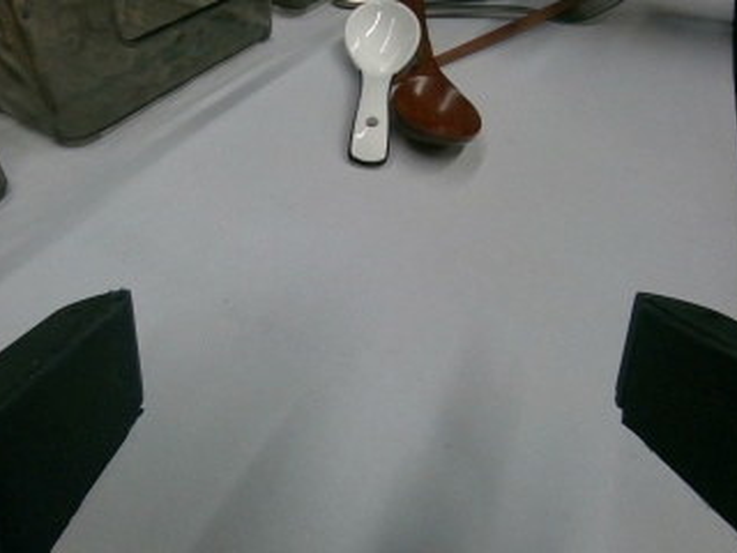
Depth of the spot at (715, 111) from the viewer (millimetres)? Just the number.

306

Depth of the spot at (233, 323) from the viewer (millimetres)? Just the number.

156

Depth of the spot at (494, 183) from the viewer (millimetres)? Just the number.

227

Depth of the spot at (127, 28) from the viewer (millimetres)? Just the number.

196

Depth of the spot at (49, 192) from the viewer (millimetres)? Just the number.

181

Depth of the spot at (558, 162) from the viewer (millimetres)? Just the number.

245

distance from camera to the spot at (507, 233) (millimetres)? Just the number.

205

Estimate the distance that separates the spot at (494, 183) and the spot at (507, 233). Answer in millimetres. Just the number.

33

